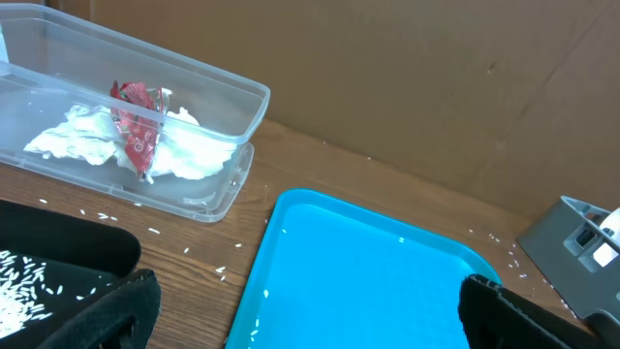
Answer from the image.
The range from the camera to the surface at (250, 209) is 37.5 cm.
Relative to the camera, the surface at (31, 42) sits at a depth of 39.5 cm.
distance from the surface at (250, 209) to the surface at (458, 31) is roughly 43.4 cm
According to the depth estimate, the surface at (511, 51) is 51.2 cm from the camera.
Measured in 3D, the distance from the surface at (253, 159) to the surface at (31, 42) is 31.4 cm.
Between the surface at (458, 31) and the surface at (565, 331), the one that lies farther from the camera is the surface at (458, 31).
